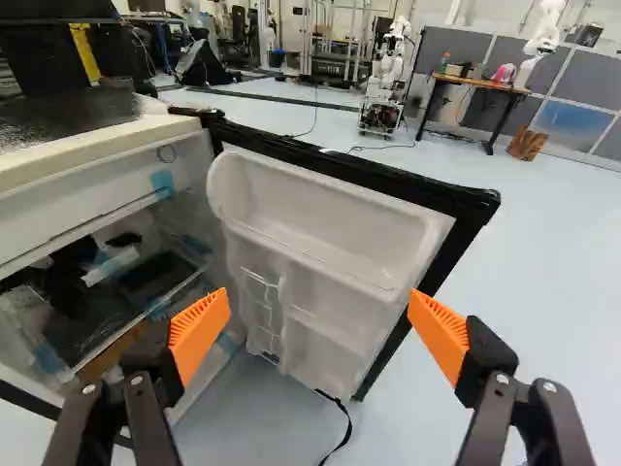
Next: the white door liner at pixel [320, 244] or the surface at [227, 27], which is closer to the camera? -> the white door liner at pixel [320, 244]
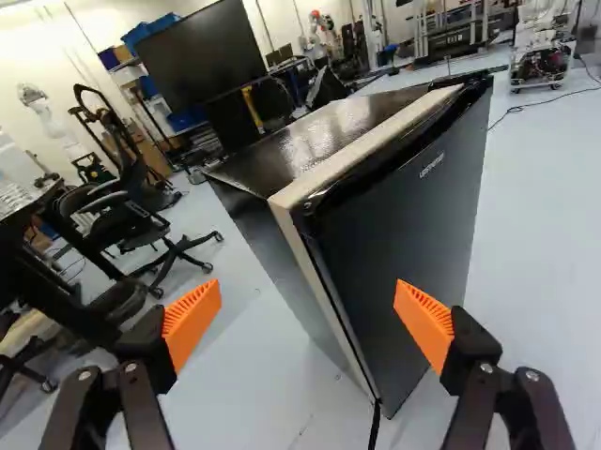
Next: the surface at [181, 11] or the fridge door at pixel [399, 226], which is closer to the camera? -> the fridge door at pixel [399, 226]
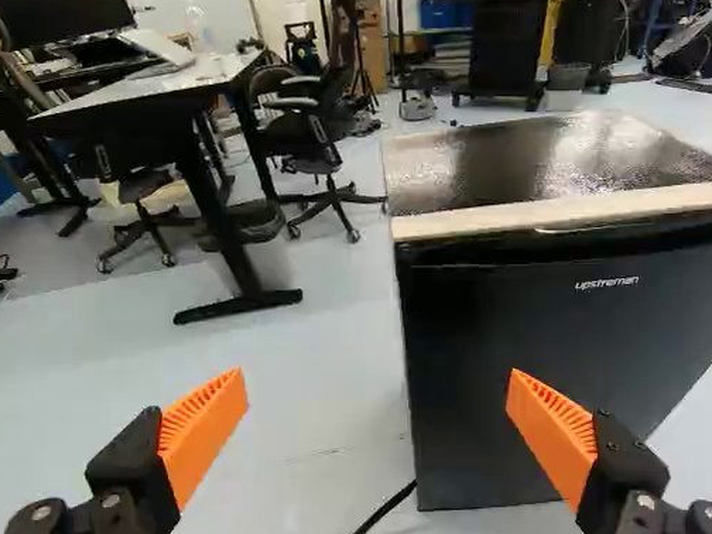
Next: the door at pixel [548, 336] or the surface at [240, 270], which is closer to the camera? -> the door at pixel [548, 336]
